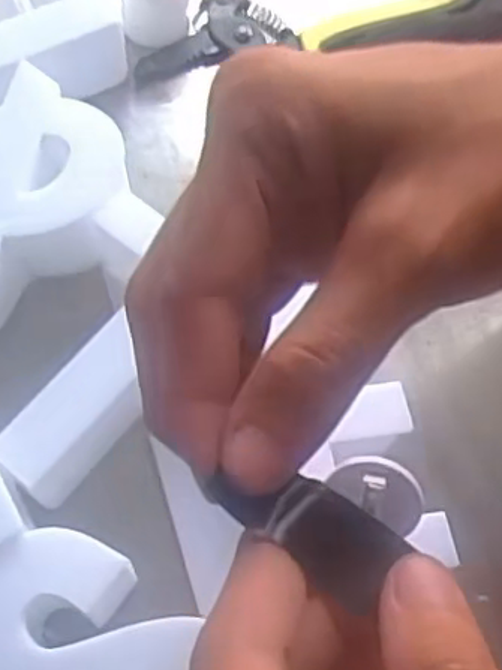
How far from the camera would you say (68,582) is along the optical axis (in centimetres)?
28.6

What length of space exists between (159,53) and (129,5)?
2.9cm

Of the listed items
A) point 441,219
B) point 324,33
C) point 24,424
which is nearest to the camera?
point 441,219

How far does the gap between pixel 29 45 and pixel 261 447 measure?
272mm

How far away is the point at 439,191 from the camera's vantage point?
168mm

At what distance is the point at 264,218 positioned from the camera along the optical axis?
173 millimetres

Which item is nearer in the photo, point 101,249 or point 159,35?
point 101,249

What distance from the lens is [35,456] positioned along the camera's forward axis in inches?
12.00

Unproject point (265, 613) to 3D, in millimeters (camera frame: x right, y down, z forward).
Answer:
(3, 50, 157)

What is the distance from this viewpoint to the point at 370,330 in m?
0.165

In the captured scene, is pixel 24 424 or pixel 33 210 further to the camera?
pixel 33 210

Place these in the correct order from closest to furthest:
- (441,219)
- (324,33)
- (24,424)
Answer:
(441,219), (24,424), (324,33)

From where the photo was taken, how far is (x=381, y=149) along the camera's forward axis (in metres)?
0.172

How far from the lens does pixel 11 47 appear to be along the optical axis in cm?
37.4

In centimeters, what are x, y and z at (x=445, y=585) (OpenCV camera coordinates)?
(3.6, 4.7, 16.7)

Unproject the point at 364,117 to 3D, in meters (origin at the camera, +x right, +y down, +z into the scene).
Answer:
(0.022, -0.041, 0.170)

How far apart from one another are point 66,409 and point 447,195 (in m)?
0.186

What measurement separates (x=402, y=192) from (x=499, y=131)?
0.022 metres

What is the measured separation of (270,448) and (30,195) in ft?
0.697

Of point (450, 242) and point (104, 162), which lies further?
point (104, 162)

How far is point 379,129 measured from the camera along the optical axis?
0.170m

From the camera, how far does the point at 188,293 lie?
173mm
